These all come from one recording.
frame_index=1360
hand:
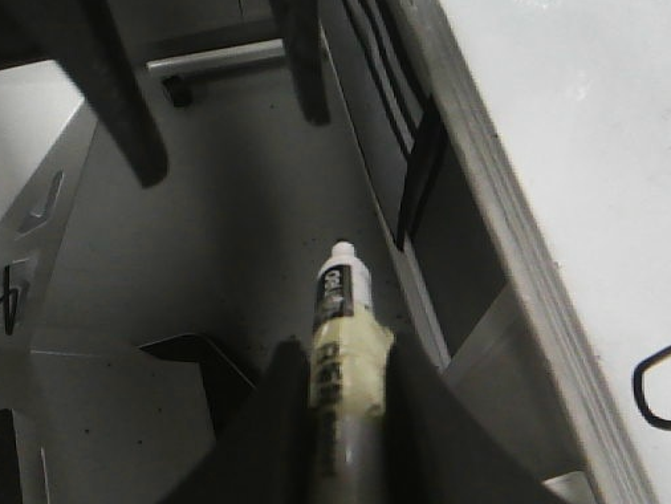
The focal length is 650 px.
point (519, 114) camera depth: 28.3 centimetres
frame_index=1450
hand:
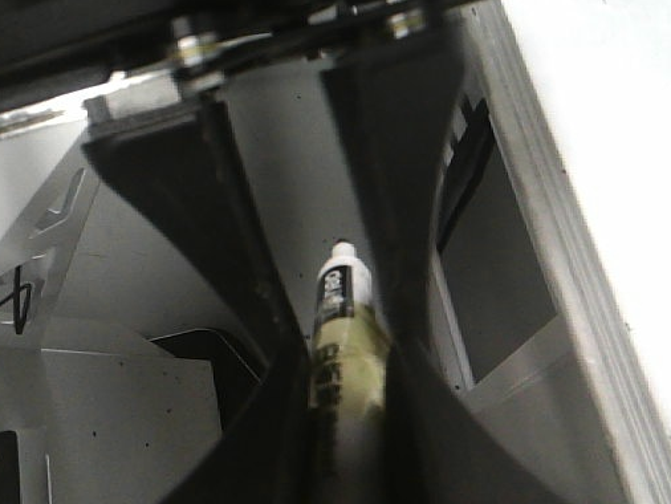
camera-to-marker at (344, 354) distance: 10.4 centimetres
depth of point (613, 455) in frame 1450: 23.0 centimetres
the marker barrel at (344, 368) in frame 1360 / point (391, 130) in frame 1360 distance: 50.1 centimetres
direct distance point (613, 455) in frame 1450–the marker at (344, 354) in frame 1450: 16.7 centimetres
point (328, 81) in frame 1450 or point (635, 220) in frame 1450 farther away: point (635, 220) in frame 1450
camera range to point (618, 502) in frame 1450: 23.5 centimetres
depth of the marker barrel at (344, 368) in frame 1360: 10.3 centimetres
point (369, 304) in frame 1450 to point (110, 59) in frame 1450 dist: 6.5 centimetres
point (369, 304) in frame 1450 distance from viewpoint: 12.0 centimetres
